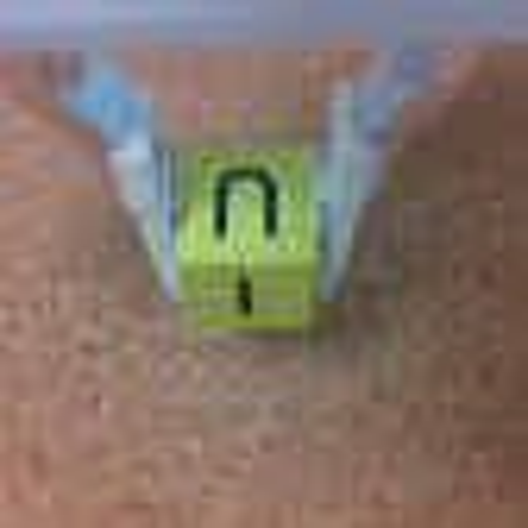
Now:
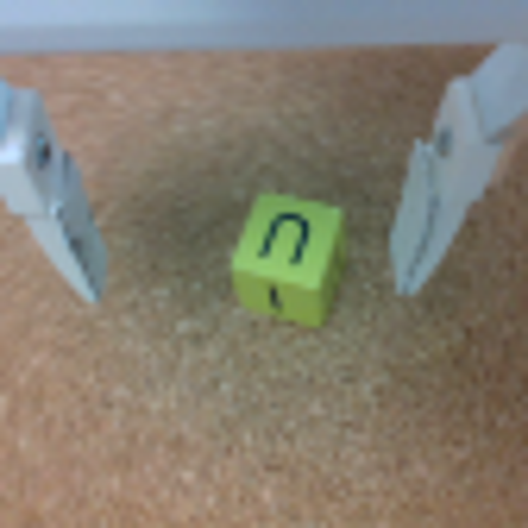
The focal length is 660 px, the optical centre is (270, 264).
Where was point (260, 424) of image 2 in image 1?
[131, 454]
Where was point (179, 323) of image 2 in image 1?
[76, 329]
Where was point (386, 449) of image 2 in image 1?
[259, 505]
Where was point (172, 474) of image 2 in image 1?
[24, 495]
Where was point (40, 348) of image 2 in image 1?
out of view
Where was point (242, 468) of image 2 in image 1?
[98, 500]
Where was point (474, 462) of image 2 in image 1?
out of view
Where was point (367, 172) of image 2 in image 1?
hidden
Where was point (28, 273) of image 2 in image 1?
out of view
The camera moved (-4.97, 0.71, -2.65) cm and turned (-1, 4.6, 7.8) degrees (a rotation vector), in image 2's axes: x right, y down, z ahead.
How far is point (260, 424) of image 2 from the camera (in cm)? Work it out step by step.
Same point in image 1: (131, 454)
Lens distortion: small
Without the rotation = (131, 454) rotated by (1, -4.6, -7.8) degrees = (103, 466)
Shift in x = 103 - 260 = -157 px
Pixels from centre = 103 - 270 = -167 px
Depth = (focal length * move right - pixels from centre * move ahead) / shift = (660 * (-4.97) - (-167) * (-2.65)) / (-157) = (-3280.2 - 442.55) / (-157) = -3722.75 / (-157) = 23.7 cm
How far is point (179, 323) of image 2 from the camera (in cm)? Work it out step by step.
Same point in image 1: (76, 329)
Lens distortion: small
Without the rotation = (76, 329) rotated by (1, -4.6, -7.8) degrees = (28, 349)
Shift in x = 28 - 179 = -151 px
Pixels from centre = 28 - 270 = -242 px
Depth = (focal length * move right - pixels from centre * move ahead) / shift = (660 * (-4.97) - (-242) * (-2.65)) / (-151) = (-3280.2 - 641.3) / (-151) = -3921.5 / (-151) = 26.0 cm
